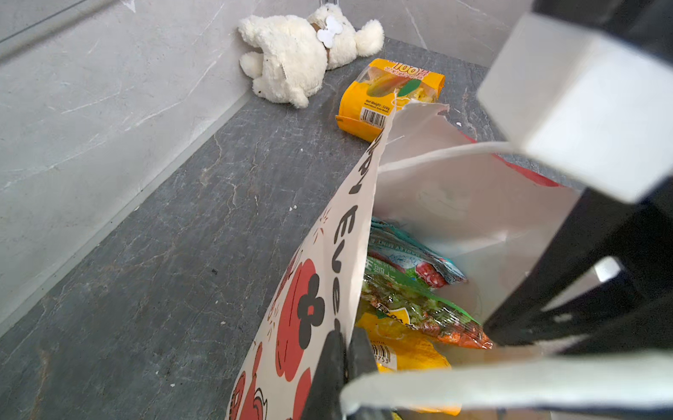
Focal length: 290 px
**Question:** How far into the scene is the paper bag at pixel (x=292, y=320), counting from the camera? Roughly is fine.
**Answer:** 14 centimetres

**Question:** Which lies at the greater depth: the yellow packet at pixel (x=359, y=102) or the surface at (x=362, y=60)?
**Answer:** the surface at (x=362, y=60)

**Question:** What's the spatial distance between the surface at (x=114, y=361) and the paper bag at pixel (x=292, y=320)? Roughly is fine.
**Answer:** 33 centimetres

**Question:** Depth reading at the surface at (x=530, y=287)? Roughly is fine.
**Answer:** 12 centimetres

